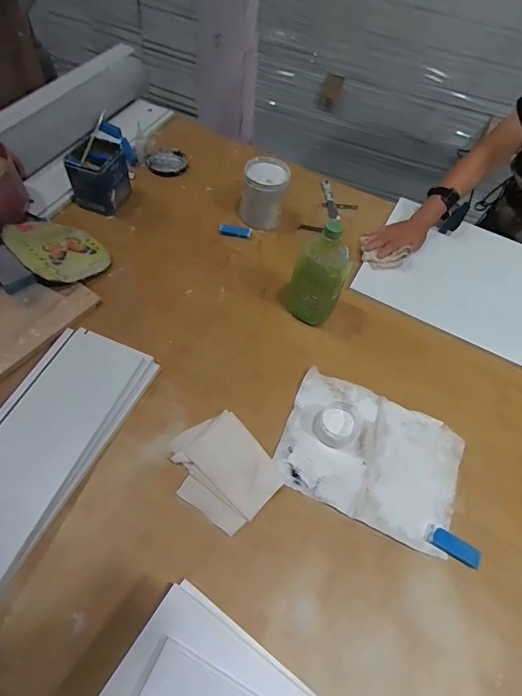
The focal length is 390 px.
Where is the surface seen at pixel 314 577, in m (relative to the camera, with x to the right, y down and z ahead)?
(0.071, 0.302, 0.525)

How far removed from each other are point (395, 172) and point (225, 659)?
1.641 meters

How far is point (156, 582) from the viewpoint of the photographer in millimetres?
511

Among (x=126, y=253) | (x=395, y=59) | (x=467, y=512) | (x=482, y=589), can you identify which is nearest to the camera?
(x=482, y=589)

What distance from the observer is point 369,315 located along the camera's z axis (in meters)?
0.801

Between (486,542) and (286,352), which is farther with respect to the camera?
(286,352)

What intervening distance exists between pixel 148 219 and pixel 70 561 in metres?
0.659

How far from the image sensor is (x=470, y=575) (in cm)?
55.1

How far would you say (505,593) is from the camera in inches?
21.41

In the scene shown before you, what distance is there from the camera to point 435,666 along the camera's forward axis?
49.1cm

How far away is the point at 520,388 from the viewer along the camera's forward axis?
28.74 inches

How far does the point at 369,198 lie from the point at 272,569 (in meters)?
1.030

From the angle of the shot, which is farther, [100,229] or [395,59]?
[395,59]

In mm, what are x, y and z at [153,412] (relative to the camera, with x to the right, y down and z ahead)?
(-174, 104, 636)

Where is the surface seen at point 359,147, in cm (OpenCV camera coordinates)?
(38.7, -79.3, 152.0)

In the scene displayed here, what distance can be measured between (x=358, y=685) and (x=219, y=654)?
184 mm

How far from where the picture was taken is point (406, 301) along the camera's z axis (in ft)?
2.697

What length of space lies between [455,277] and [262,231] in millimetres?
443

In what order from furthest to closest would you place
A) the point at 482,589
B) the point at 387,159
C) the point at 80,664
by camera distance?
the point at 387,159, the point at 482,589, the point at 80,664

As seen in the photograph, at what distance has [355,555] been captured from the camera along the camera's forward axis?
54.3 centimetres

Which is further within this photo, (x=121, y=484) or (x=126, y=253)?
(x=126, y=253)

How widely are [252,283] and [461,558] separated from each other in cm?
57.6

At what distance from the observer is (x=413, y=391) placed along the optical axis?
0.750 metres
